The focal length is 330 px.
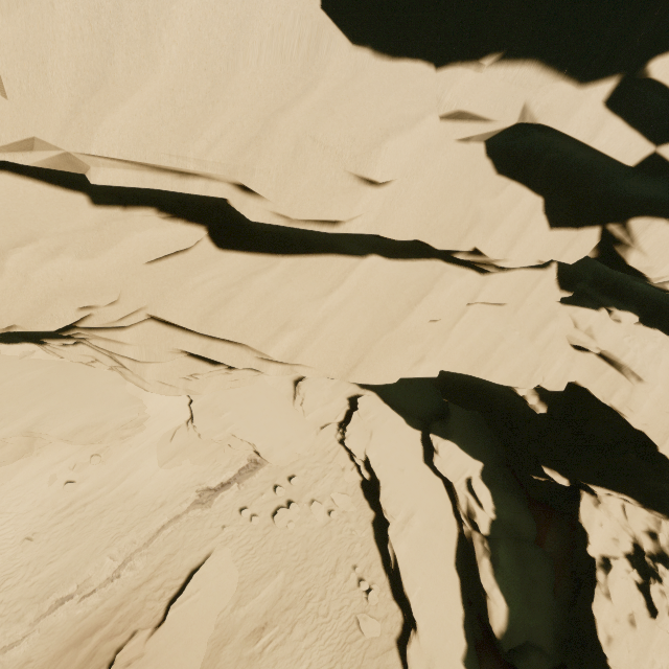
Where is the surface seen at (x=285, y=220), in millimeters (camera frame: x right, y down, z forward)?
(-855, -2014, 5887)

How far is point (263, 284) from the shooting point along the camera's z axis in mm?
7453

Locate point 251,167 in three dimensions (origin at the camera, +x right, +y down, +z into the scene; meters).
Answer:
(-1.36, -2.72, 5.46)

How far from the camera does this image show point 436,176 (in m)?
6.71

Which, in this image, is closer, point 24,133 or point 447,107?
point 24,133

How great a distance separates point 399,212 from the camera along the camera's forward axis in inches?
261

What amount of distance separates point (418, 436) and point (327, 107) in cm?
1756

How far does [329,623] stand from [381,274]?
14.4m

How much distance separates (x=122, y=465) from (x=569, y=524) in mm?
21903

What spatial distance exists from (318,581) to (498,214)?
51.9ft

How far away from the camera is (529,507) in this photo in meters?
16.3

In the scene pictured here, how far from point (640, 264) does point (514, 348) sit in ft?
11.9

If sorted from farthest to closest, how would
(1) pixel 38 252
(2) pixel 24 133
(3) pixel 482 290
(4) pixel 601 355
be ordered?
(4) pixel 601 355
(3) pixel 482 290
(1) pixel 38 252
(2) pixel 24 133

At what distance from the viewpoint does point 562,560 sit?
48.0 ft

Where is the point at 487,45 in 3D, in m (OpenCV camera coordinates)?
(2.69, -5.07, 5.87)

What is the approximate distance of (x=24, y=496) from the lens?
1622cm

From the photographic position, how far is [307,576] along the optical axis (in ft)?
48.2

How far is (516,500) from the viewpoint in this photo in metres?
16.5

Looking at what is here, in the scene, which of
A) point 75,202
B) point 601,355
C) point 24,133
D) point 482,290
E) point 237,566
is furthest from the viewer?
point 237,566

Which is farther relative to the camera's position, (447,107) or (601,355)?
(601,355)

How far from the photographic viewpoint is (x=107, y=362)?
11.7m

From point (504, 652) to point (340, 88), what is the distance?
18.6 m

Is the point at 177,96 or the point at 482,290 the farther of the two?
the point at 482,290
